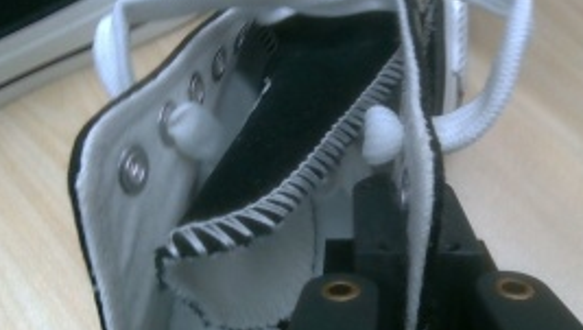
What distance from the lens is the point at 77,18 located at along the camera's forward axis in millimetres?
192

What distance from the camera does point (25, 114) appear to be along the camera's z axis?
20.8 centimetres

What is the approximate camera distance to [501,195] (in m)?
0.165

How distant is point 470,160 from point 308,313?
0.415ft

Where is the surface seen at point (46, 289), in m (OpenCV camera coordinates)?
(-0.084, 0.043, 0.175)

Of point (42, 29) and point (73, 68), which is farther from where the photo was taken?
point (73, 68)

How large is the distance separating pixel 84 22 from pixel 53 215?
0.241 feet

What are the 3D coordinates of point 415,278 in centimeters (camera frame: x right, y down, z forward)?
(2.1, 1.9, 7.6)

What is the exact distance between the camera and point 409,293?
0.076m

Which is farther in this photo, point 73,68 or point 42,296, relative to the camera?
point 73,68

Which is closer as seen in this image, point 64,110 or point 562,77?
point 562,77

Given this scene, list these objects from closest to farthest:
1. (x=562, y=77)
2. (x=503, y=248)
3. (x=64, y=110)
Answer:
1. (x=503, y=248)
2. (x=562, y=77)
3. (x=64, y=110)

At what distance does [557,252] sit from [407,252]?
0.105 m

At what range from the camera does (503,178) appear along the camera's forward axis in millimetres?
167

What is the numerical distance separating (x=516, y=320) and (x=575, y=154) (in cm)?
13.4

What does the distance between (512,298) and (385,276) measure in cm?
2.1

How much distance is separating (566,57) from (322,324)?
177mm

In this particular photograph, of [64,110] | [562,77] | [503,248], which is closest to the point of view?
[503,248]

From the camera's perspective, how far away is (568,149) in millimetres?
168

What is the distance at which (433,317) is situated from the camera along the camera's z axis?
0.075 meters

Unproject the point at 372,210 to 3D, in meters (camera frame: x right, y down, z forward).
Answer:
(0.016, 0.009, 0.090)

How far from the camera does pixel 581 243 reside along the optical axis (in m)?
0.153

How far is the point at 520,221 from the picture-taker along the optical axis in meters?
0.160
